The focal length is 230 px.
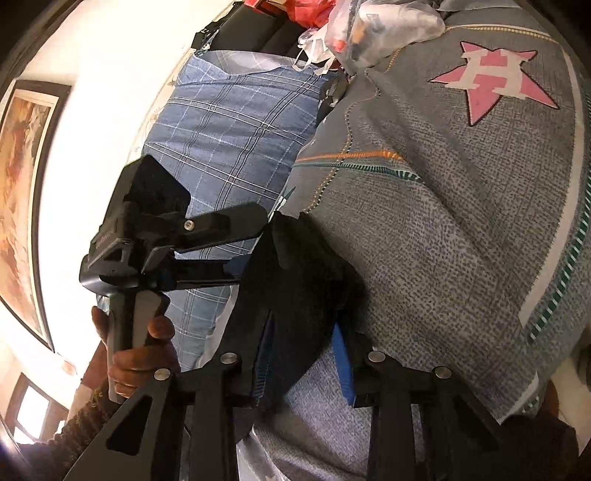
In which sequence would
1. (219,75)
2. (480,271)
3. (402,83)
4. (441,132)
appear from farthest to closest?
(219,75) > (402,83) > (441,132) > (480,271)

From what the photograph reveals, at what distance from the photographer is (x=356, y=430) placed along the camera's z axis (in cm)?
8.8

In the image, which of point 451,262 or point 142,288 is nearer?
point 451,262

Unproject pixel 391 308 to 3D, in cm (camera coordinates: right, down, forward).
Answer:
(4.2, 2.5, 9.8)

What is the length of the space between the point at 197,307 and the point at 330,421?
571 millimetres

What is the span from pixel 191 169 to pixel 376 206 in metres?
0.511

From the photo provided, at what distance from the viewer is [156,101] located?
60.5 cm

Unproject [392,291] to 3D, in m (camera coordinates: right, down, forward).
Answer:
(0.043, 0.017, 0.100)

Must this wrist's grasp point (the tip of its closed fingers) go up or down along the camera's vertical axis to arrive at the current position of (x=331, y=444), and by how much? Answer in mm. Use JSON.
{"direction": "down", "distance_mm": 71}

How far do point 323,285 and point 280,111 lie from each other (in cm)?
47.5

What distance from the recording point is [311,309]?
113mm

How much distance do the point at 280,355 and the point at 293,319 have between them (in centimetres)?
2.5

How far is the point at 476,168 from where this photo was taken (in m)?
0.074

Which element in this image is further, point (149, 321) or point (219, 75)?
point (219, 75)

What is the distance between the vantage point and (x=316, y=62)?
0.387 m

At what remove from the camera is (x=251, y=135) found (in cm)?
45.8

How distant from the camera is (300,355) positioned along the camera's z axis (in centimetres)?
12.1

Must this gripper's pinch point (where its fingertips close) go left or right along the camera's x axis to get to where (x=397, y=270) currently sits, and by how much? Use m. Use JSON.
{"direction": "right", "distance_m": 0.045}

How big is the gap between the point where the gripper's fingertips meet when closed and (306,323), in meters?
0.016

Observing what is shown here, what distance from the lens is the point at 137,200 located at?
147 mm

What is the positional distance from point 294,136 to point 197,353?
67.9 centimetres

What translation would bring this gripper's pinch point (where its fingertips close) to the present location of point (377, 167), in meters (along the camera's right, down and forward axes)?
(0.048, -0.092, 0.002)

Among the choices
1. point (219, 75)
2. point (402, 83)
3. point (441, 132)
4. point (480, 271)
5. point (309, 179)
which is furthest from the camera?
point (219, 75)

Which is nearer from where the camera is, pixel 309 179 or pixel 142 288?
pixel 142 288

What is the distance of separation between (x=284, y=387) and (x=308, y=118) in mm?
504

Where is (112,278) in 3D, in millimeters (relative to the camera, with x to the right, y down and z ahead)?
(-142, 18, 127)

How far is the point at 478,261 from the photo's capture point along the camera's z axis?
6.4cm
